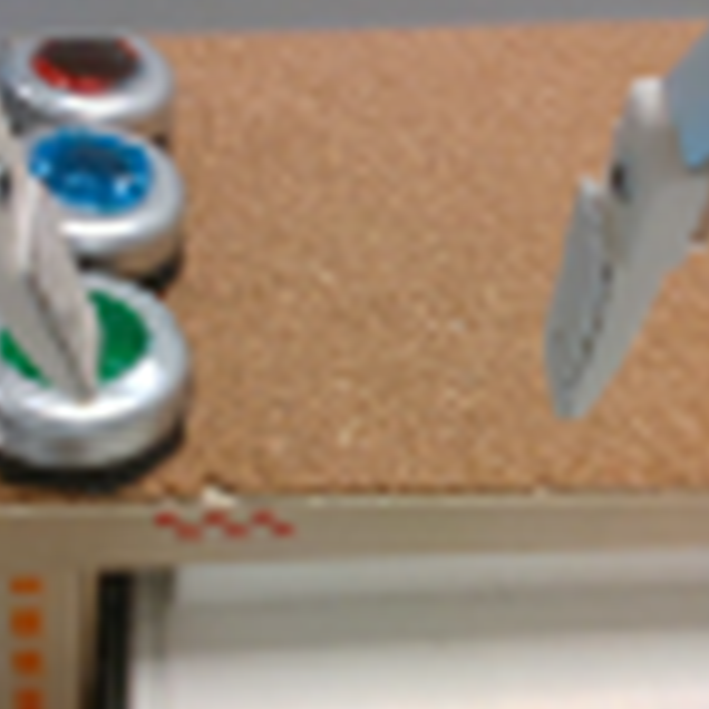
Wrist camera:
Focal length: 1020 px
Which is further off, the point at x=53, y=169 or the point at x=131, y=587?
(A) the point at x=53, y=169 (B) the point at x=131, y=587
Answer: (B)
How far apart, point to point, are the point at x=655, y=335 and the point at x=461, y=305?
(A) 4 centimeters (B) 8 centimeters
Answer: (B)
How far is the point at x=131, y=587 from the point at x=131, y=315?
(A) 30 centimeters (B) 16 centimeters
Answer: (B)
